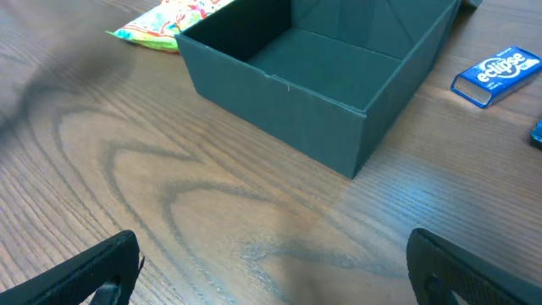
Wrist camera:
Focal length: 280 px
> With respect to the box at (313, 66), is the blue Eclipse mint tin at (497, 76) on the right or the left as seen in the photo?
Right.
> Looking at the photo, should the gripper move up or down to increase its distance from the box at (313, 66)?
Down.
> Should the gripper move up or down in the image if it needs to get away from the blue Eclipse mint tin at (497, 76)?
Down.
